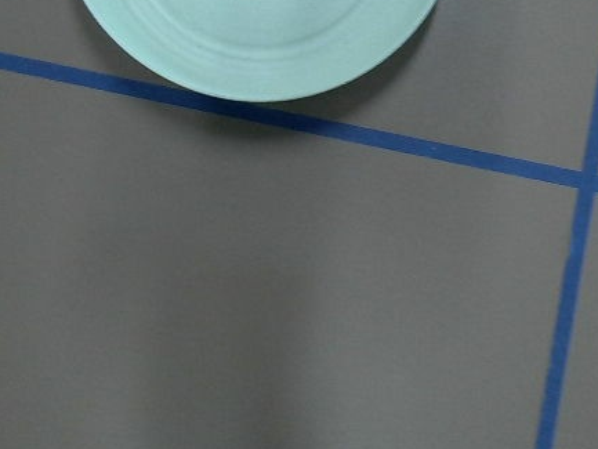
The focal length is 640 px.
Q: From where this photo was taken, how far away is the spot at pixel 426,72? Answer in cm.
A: 38.4
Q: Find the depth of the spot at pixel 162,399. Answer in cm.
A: 39.0
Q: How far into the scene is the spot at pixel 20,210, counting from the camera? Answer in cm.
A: 39.0
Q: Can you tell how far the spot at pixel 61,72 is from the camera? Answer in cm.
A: 38.8
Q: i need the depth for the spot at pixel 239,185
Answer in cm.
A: 38.7
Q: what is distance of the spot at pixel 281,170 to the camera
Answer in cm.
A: 38.7
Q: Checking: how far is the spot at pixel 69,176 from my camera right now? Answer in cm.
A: 38.9
